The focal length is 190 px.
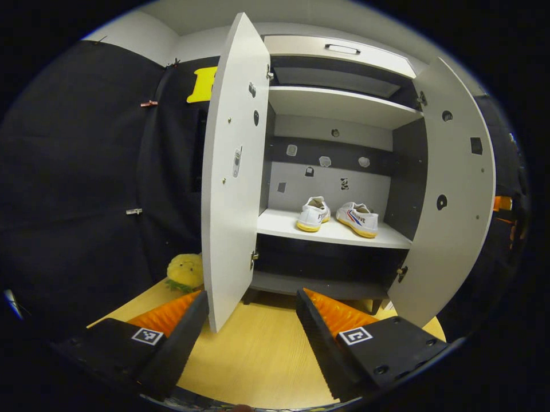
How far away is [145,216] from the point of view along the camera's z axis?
81.0 cm

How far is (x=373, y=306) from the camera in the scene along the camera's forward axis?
473mm

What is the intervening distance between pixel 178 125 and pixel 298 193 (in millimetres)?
742

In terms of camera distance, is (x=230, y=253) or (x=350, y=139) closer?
(x=230, y=253)

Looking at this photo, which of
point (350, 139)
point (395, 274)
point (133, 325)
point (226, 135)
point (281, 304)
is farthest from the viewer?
point (350, 139)

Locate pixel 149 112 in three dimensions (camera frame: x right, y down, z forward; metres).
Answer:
(-0.689, -0.622, 0.731)

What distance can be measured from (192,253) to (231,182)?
0.788 metres

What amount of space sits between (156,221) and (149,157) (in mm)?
404

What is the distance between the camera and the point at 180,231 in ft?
2.849

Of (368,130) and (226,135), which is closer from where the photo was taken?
(226,135)

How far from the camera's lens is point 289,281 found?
0.515 m

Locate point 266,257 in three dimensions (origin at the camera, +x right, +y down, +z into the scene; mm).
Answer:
(-29, 217, 649)

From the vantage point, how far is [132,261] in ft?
2.418

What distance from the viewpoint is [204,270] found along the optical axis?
0.240 metres

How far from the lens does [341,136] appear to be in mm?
642

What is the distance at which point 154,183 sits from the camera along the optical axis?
816 mm

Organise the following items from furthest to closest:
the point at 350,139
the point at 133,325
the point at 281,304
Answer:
the point at 350,139
the point at 281,304
the point at 133,325

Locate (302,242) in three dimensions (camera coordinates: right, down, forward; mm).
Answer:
(114, 167, 716)

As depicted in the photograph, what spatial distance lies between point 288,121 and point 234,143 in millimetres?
511

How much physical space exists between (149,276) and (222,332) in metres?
0.786

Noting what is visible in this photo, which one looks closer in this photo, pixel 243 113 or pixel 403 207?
pixel 243 113

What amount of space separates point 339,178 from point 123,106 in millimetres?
1109

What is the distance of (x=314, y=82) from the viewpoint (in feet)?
1.883
